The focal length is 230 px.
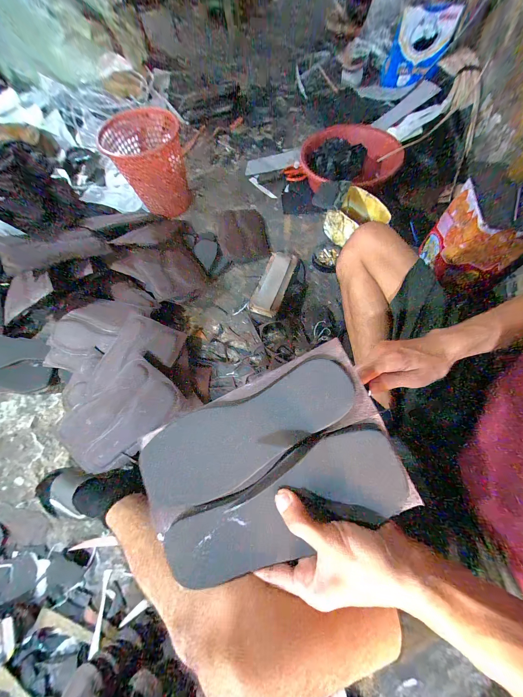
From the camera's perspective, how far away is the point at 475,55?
0.721m

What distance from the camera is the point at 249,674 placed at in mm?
174

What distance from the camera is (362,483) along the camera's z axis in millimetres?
220

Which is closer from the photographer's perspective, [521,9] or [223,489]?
[223,489]

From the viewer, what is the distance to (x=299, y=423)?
234mm

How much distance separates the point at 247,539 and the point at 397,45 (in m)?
1.646

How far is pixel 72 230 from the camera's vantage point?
2.261ft

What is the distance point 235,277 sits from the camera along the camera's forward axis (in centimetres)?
74.7

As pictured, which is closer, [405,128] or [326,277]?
[326,277]

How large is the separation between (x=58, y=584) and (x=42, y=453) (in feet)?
0.937

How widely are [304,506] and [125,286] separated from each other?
74.6cm

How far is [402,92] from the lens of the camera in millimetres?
971

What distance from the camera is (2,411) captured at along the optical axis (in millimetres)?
624

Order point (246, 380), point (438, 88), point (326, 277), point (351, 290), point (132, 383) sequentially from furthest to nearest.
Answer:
point (438, 88), point (326, 277), point (246, 380), point (132, 383), point (351, 290)

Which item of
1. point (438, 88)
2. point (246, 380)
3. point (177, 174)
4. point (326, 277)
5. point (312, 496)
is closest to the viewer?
point (312, 496)

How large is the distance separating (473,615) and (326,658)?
0.400 feet

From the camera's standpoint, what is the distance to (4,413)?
2.043 ft

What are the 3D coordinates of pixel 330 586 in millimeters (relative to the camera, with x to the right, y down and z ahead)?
(57, 196, 188)

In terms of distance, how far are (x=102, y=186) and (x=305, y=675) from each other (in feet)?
4.912

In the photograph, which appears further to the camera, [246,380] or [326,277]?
[326,277]

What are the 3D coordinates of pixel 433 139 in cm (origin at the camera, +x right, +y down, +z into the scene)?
(55.2, -67.2, 73.3)

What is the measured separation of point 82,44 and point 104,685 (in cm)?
251.4

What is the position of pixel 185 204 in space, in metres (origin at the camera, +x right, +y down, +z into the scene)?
(-0.288, -0.545, 0.861)
